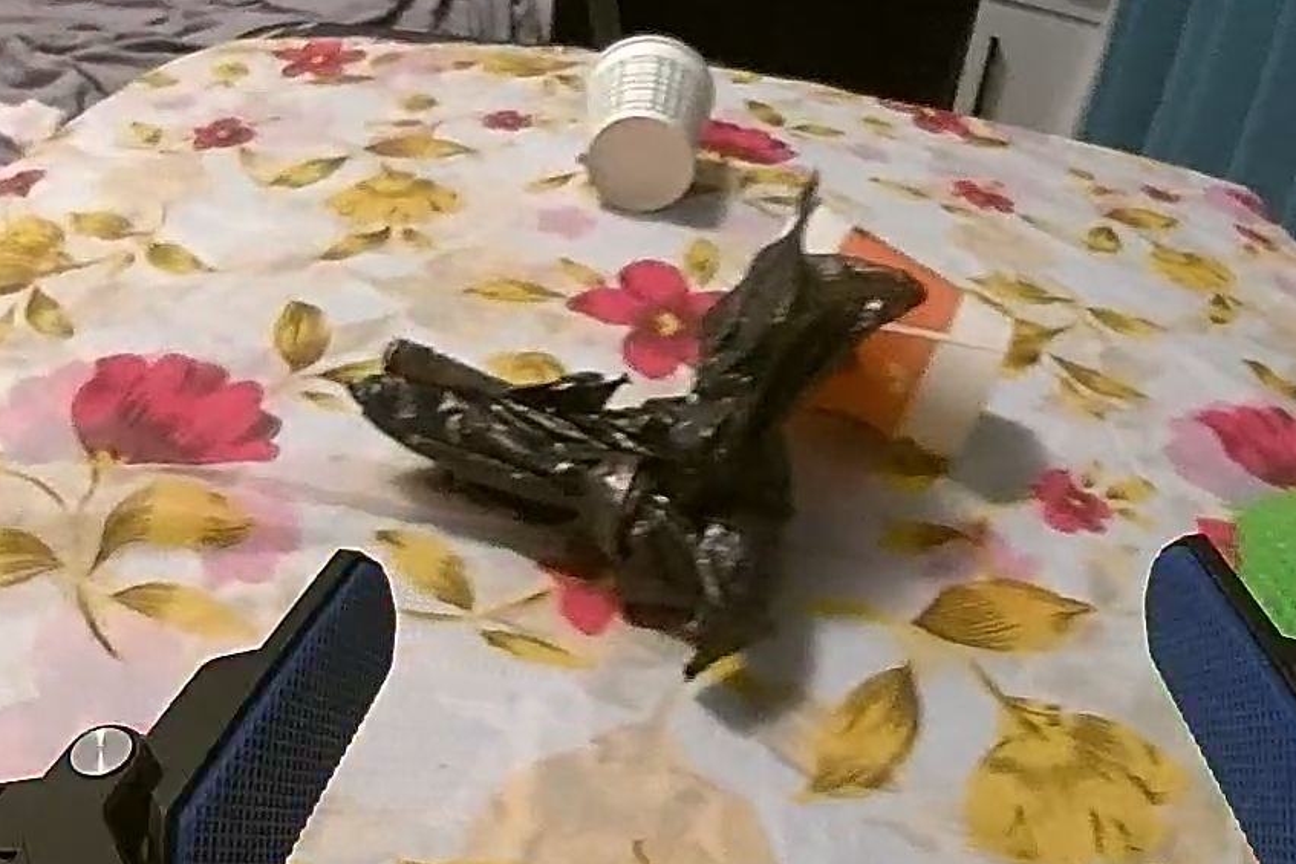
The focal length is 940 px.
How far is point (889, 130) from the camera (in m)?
0.613
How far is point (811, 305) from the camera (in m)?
0.241
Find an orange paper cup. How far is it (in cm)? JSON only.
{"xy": [914, 360], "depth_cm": 29.0}
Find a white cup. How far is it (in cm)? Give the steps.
Pixel: (646, 123)
Edges: (585, 122), (706, 125)
Apparent span = sqrt((706 - 585)^2 + (125 - 122)^2) = 121 px
True span ≈ 5.8 cm
Depth = focal length * true span / apparent span = 940 * 5.8 / 121 = 45.1 cm
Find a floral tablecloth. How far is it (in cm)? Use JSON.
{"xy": [19, 490], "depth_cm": 20.9}
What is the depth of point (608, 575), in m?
0.246
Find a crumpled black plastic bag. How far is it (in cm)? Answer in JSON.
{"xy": [631, 436], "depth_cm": 24.6}
